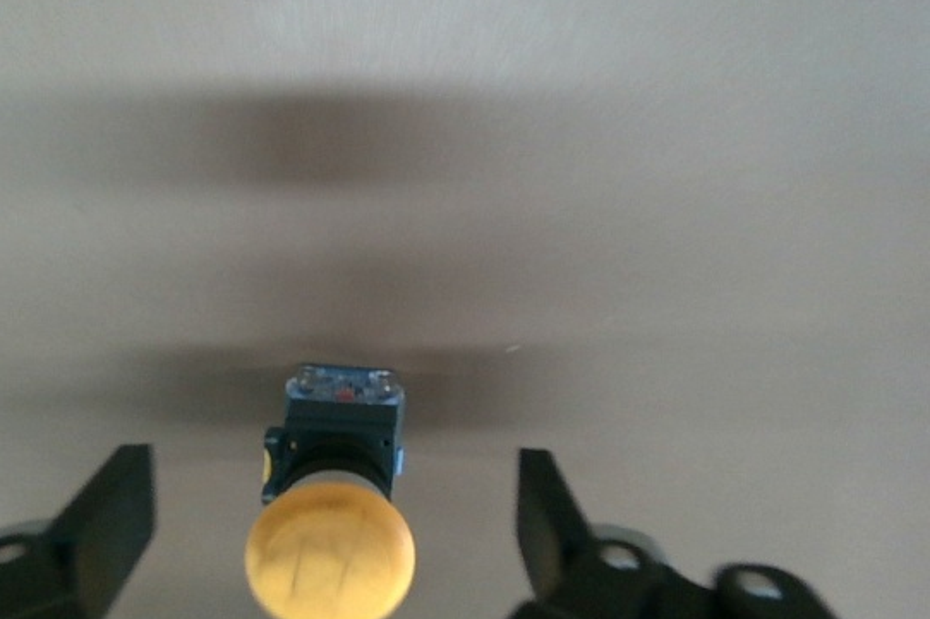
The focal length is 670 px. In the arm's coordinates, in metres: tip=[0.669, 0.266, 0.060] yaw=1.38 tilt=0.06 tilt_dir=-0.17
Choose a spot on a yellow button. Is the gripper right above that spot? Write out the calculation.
Yellow button: at (332, 551)
Going straight down, the gripper lands at: (341, 470)
Offset right in the picture: about -0.001 m
Offset up in the picture: about -0.008 m
Picture right, in the arm's axes = (cos(yaw), sin(yaw)) = (cos(1.38), sin(1.38)) = (0.190, 0.982)
Picture up, in the arm's axes = (-sin(yaw), cos(yaw)) = (-0.982, 0.190)
Move = offset right * picture right + offset up * picture up = -0.001 * (0.190, 0.982) + (-0.008) * (-0.982, 0.190) = (0.008, -0.003) m
Target = tip + move = (0.669, 0.266) + (0.008, -0.003) = (0.677, 0.263) m
Distance to move = sqrt(0.008^2 + (-0.003)^2) = 0.009 m
Lined up (within 0.02 m)? 0.009 < 0.02, so yes
